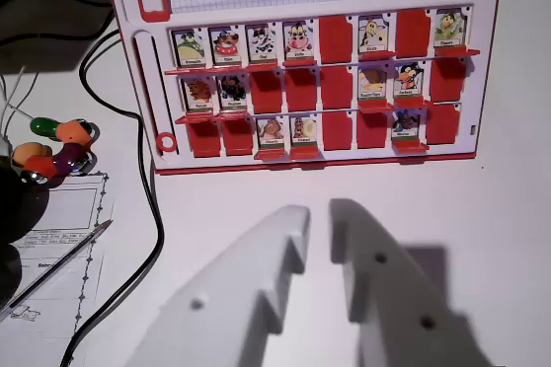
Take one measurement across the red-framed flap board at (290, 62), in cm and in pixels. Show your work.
True size ≈ 30.7 cm
Edge pixels: (127, 62), (490, 62)
Size in pixels = 490 - 127 = 363 px
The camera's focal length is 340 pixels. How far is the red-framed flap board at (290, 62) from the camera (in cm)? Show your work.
Distance = focal length * true size / size in pixels = 340 * 30.7 / 363 = 28.8 cm
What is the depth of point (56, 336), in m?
0.292
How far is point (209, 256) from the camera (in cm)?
31.0
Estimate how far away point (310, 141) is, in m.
0.324
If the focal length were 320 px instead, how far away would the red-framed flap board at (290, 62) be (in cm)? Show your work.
Distance = focal length * true size / size in pixels = 320 * 30.7 / 363 = 27.1 cm
